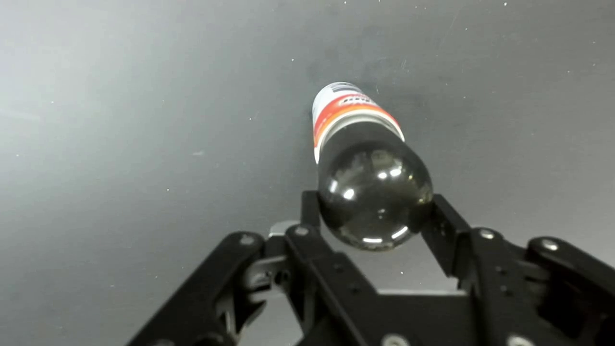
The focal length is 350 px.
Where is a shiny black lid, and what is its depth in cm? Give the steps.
Pixel: (375, 180)
Opposite edges: (318, 186), (431, 186)
Apparent size = 431 - 318 = 113 px
True size ~ 4.9 cm
Distance = focal length * true size / apparent size = 350 * 4.9 / 113 = 15.2 cm
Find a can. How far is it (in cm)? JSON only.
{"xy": [344, 107], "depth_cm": 20.9}
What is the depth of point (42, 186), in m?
0.362
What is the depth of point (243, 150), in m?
0.351
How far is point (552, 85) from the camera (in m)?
0.332
